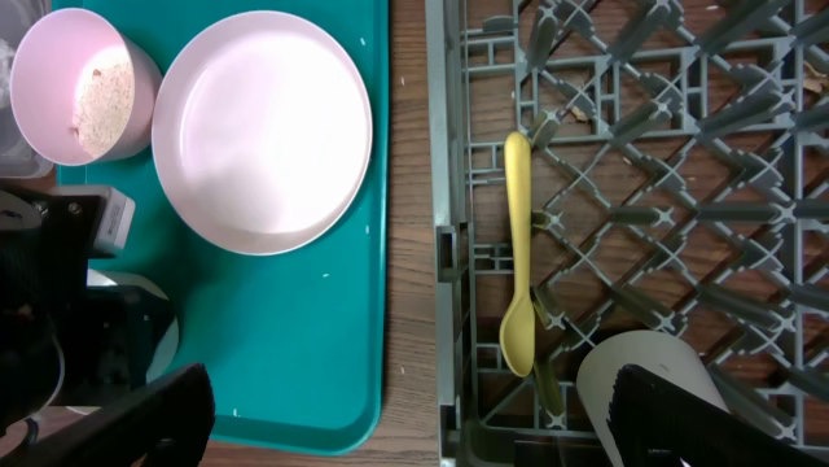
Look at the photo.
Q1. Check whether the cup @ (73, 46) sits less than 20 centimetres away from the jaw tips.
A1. no

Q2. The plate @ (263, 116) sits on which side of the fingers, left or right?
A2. left

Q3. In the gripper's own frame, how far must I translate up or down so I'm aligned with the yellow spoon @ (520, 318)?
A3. 9.5 centimetres down

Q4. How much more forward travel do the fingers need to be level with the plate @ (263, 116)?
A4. 27.5 centimetres

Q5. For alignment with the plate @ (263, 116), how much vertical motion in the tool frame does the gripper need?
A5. 1.5 centimetres up

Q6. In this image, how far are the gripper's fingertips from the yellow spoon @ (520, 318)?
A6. 19.5 centimetres

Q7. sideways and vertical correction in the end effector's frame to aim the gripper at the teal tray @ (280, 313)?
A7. 10.9 centimetres left; 13.5 centimetres down

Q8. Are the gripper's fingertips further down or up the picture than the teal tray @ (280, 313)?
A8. down

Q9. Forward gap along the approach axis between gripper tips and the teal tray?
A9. 21.6 centimetres

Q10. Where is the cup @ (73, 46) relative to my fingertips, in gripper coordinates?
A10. 28.4 centimetres left; 6.8 centimetres up; 30.6 centimetres forward

